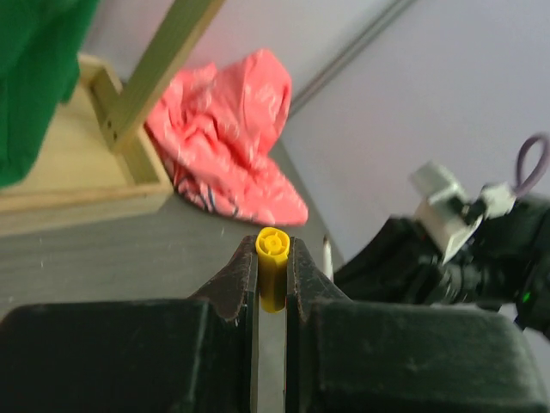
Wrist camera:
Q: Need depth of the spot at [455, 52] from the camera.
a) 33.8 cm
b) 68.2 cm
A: b) 68.2 cm
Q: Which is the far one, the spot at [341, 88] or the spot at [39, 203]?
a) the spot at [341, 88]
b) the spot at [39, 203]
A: a) the spot at [341, 88]
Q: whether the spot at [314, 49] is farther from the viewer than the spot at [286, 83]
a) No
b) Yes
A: b) Yes
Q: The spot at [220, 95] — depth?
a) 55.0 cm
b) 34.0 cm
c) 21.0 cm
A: a) 55.0 cm
